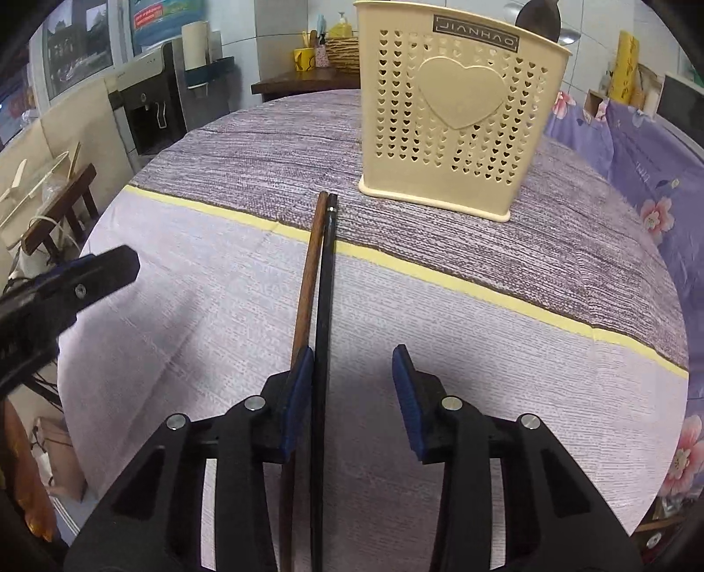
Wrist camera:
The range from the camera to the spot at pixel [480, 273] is 0.163 m.
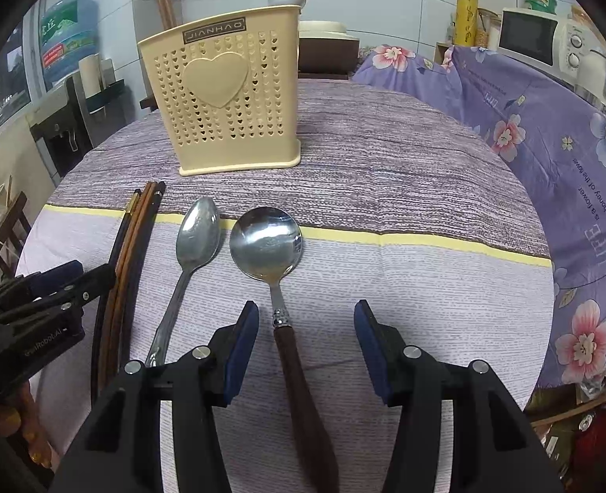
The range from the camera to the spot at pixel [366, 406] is 0.095 m.
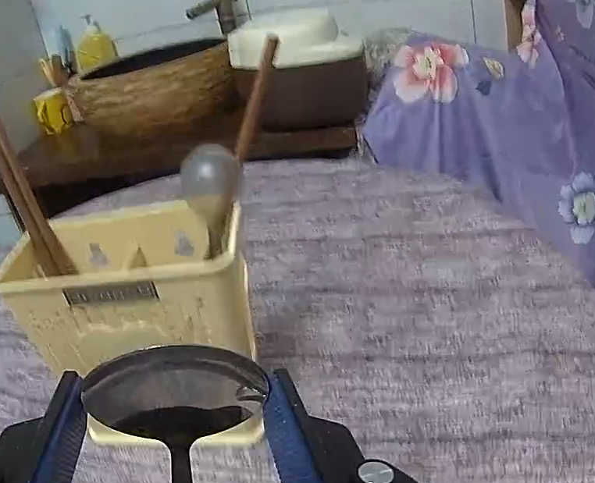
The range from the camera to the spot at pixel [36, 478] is 0.069 m.
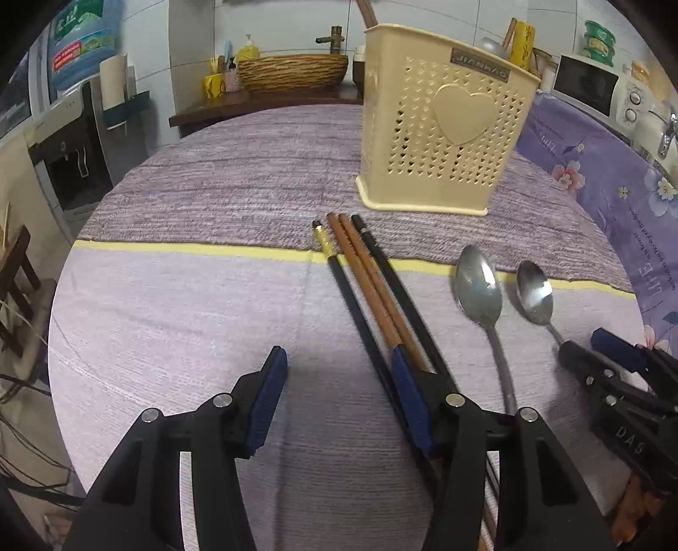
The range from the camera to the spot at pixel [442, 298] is 0.159 m.
